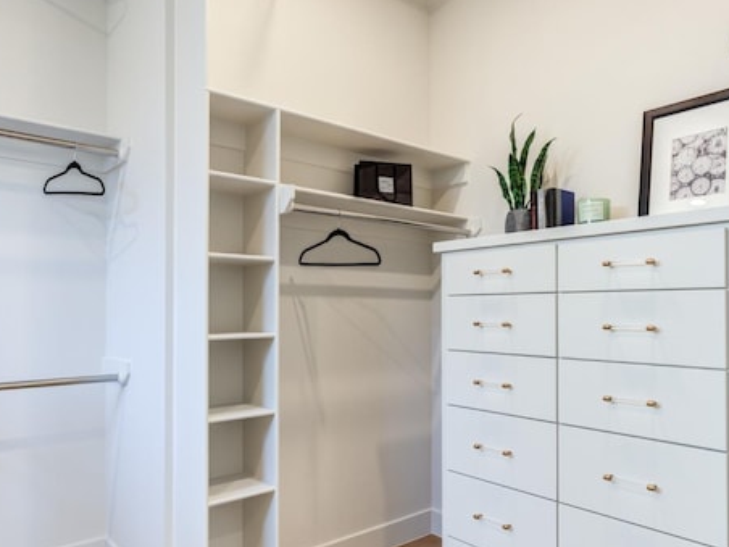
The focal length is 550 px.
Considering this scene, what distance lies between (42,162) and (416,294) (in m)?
1.83

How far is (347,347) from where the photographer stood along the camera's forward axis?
2.62 m

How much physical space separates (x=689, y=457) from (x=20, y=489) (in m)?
2.58

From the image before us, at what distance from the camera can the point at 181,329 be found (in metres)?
2.07

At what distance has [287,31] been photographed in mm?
2502

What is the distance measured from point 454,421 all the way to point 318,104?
155 cm

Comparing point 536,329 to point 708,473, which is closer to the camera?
point 708,473

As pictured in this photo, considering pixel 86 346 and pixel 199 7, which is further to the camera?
pixel 86 346

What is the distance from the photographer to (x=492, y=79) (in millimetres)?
2743

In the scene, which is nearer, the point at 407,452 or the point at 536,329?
the point at 536,329

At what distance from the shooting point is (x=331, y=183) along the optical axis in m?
2.62

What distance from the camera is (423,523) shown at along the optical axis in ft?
9.27

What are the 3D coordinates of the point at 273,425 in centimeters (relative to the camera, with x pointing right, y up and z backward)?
(-34, -57, -205)

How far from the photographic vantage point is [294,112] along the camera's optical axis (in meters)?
2.21

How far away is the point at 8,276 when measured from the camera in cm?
244

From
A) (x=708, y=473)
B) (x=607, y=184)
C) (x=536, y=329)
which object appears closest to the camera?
(x=708, y=473)

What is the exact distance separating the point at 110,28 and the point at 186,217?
4.09 feet

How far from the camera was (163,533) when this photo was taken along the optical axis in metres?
2.06

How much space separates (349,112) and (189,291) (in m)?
1.23

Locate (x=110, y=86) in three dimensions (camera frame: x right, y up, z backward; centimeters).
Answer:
(-118, 87, -269)

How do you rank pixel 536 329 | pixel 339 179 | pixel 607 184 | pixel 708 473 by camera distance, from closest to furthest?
pixel 708 473 < pixel 536 329 < pixel 607 184 < pixel 339 179

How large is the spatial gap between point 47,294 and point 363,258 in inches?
56.1

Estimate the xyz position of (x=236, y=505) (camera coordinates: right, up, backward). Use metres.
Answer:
(-0.51, -0.92, -2.18)
